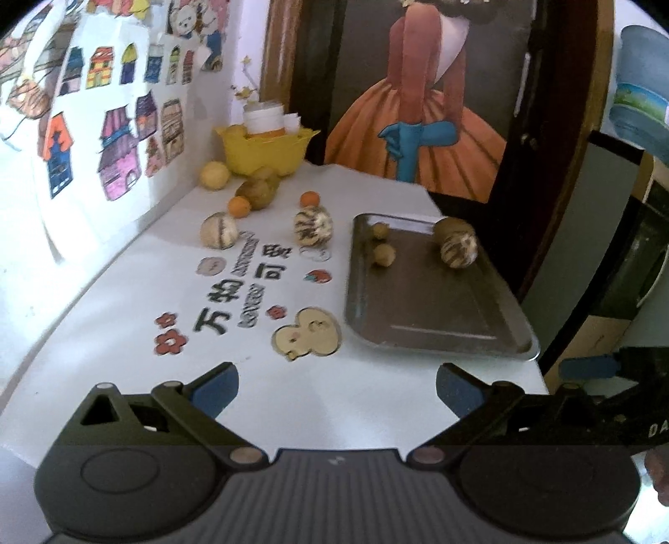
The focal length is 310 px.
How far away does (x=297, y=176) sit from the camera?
25.26 inches

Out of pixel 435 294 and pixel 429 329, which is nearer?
pixel 429 329

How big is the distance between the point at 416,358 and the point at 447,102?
0.88m

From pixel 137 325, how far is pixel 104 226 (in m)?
0.13

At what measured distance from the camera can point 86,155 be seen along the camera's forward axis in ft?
0.73

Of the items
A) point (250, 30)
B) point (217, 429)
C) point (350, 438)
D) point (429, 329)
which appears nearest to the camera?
point (217, 429)

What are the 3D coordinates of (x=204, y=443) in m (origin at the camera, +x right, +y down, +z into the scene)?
(-0.031, 0.035, 0.061)

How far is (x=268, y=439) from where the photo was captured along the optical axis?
192mm

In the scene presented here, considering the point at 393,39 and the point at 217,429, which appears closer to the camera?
the point at 217,429

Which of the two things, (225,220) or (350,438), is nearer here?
(350,438)

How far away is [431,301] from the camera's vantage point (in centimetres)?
34.4

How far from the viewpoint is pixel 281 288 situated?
0.33 m

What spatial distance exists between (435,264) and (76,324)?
0.44 meters

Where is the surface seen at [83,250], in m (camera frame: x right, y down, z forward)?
(-0.262, -0.040, 0.239)

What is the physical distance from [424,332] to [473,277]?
0.490ft

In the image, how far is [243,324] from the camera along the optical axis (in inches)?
10.89

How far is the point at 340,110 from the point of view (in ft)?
2.75

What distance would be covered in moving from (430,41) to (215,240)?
872 mm

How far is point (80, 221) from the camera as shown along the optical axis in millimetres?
235

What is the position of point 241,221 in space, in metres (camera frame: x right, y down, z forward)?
(-0.144, -0.102, 0.445)

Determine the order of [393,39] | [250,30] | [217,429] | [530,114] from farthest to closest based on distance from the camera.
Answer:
[530,114] > [393,39] > [250,30] > [217,429]

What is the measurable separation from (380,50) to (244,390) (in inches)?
37.36

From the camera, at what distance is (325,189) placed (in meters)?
0.59
